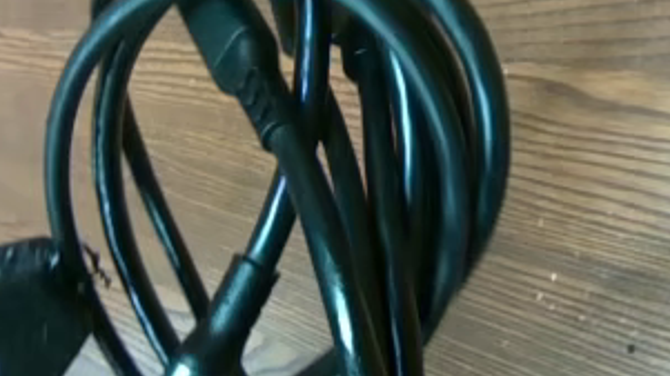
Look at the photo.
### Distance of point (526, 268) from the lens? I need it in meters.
0.296

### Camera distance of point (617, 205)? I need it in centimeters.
26.6

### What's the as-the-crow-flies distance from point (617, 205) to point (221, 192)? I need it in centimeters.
25.3

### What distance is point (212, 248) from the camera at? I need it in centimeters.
45.7

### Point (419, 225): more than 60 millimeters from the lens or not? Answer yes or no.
yes

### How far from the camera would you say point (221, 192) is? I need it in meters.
0.448

